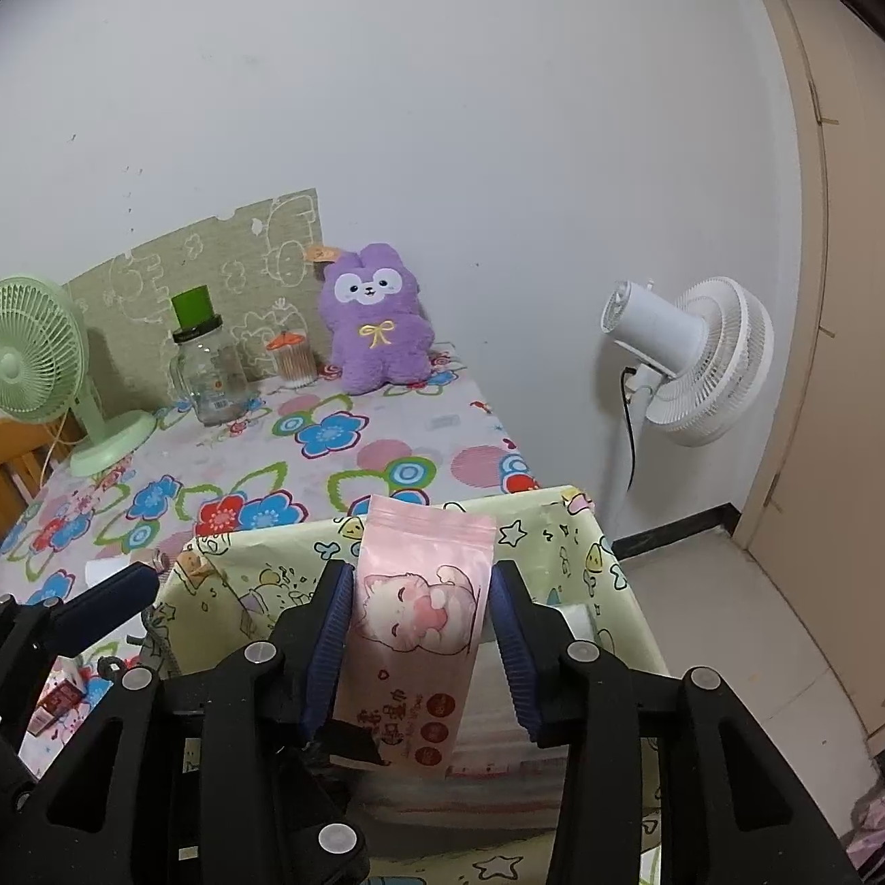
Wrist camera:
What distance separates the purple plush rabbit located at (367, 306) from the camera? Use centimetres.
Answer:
50.9 centimetres.
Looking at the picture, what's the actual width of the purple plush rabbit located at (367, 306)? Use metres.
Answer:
The purple plush rabbit located at (367, 306): about 0.122 metres.
